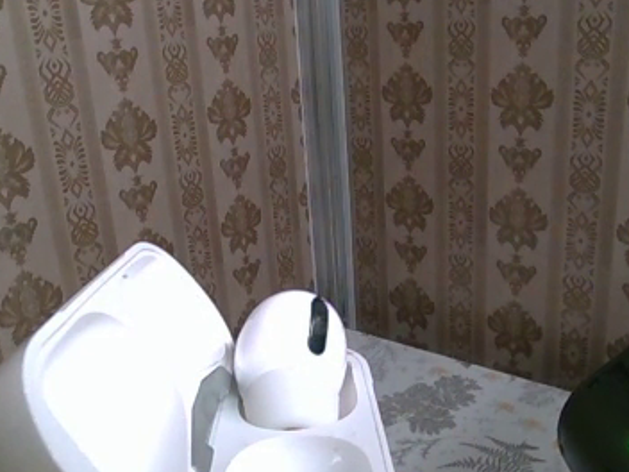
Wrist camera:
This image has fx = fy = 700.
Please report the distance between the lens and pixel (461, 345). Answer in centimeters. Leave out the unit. 88.9
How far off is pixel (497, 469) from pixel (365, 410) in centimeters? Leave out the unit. 59.8
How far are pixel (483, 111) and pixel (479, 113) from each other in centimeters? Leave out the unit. 0.5
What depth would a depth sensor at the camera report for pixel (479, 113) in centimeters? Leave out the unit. 78.2
